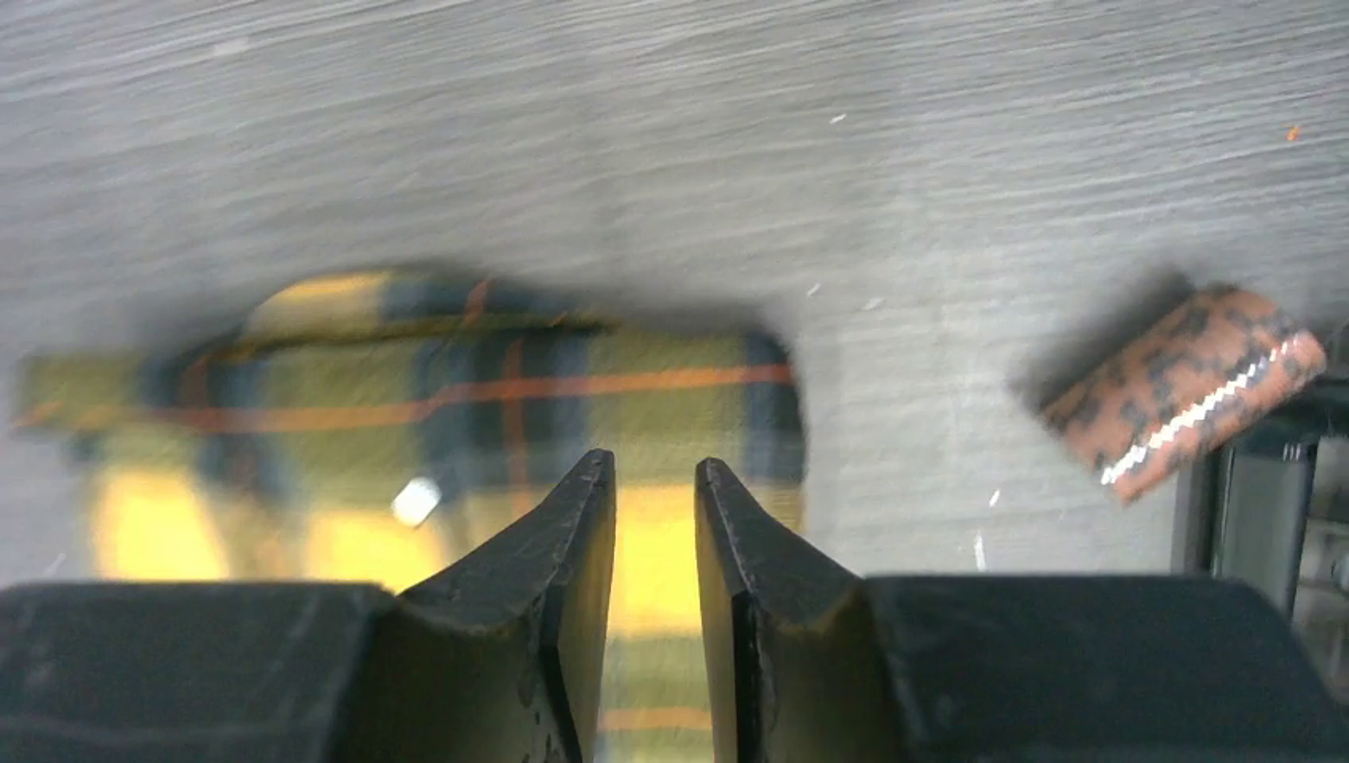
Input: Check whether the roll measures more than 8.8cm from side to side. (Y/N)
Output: N
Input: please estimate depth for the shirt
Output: 23.1cm
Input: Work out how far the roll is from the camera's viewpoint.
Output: 20.9cm
